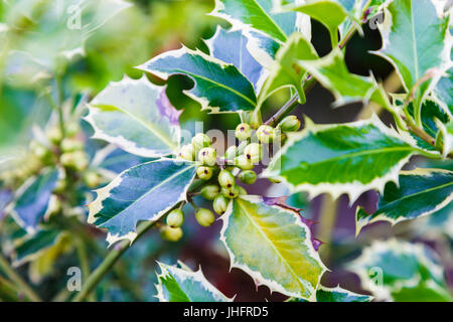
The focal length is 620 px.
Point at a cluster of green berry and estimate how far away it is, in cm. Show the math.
Pixel: (224, 170)
Edges: (161, 234), (288, 116)
Size in the image = sqrt((288 - 161)^2 + (234 - 116)^2) = 173 px
Actual size: about 7.1 cm
Distance = focal length * actual size / size in the image = 620 * 7.1 / 173 = 25.4 cm
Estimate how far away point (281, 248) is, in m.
0.25
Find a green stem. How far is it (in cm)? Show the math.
Pixel: (110, 263)
Edges: (73, 301), (148, 221)
Size in the image = sqrt((148 - 73)^2 + (301 - 221)^2) = 110 px
Actual size: about 5.0 cm
Distance = focal length * actual size / size in the image = 620 * 5.0 / 110 = 28.2 cm
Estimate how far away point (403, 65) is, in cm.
24.5
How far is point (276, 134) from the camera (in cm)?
24.6
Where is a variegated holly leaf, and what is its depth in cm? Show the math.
Pixel: (341, 157)
Edges: (263, 173), (416, 149)
Size in the image = sqrt((416 - 263)^2 + (173 - 149)^2) = 155 px
Actual size: about 5.6 cm
Distance = focal length * actual size / size in the image = 620 * 5.6 / 155 = 22.4 cm
